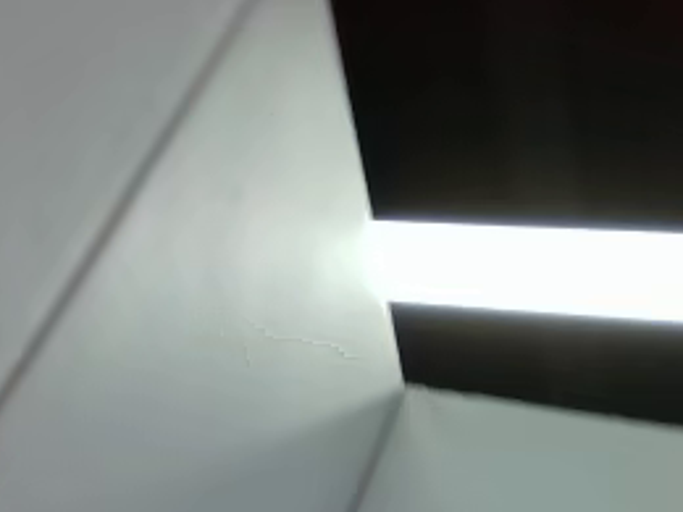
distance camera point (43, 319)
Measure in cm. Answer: Roughly 73.7 centimetres.
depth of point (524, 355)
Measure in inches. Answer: Approximately 134.0 inches.
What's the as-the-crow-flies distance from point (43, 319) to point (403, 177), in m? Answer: Close to 2.168 metres.
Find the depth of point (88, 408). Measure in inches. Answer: Approximately 30.8 inches.
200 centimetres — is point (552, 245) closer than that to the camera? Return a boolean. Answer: True
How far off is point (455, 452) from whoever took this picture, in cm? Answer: The camera is 111.9 centimetres from point (455, 452).
